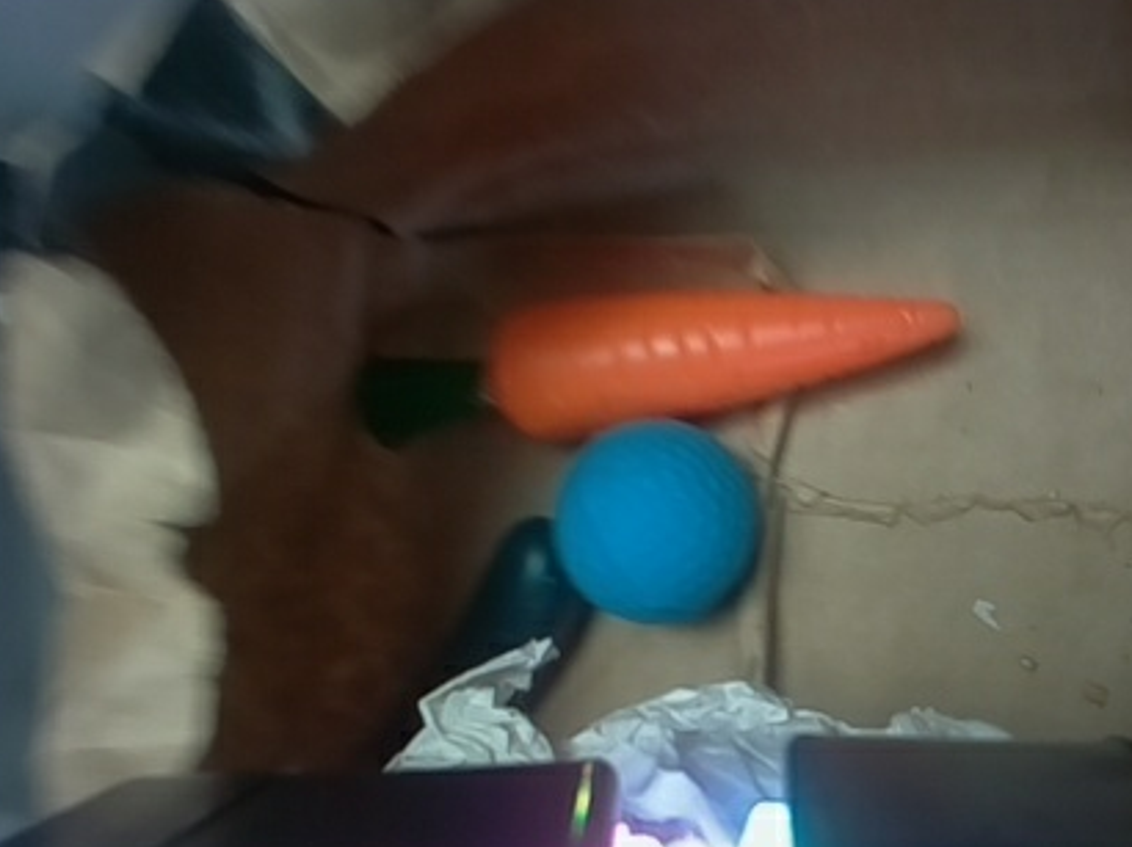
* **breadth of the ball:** 0.04 m
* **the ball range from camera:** 0.16 m
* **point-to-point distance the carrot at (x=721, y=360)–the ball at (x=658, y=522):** 0.04 m
